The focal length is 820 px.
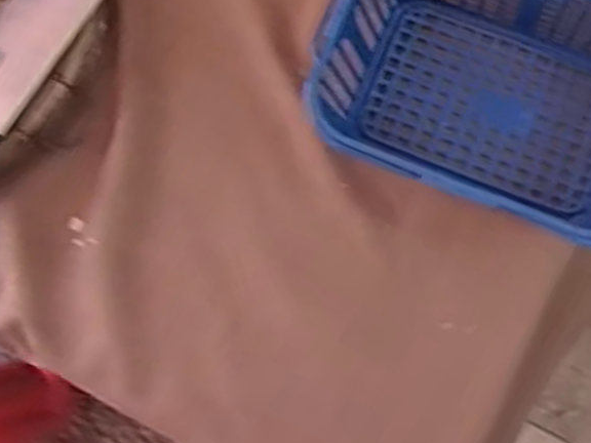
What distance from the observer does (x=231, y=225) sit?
865 mm

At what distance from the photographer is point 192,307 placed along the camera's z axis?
0.85 metres

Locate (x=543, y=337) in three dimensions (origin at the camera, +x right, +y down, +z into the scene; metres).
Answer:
(0.258, 0.122, 0.844)

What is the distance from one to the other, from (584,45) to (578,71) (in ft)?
0.11

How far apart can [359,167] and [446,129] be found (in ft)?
0.34

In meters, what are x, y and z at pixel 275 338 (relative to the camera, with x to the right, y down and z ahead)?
(-0.016, 0.115, 0.859)

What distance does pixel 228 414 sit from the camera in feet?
2.83

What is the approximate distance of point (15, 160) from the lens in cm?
87.5

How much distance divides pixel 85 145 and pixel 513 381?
50.1 cm

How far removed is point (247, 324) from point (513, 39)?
0.40m

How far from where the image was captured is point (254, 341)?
33.75 inches

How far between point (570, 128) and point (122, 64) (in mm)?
482

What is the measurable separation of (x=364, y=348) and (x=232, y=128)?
0.27 metres

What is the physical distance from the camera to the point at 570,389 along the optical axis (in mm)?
1438

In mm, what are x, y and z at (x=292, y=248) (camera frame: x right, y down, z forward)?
(0, 26, 852)

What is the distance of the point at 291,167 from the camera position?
0.86m

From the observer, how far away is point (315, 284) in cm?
85.7

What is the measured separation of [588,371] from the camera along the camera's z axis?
142.9 centimetres
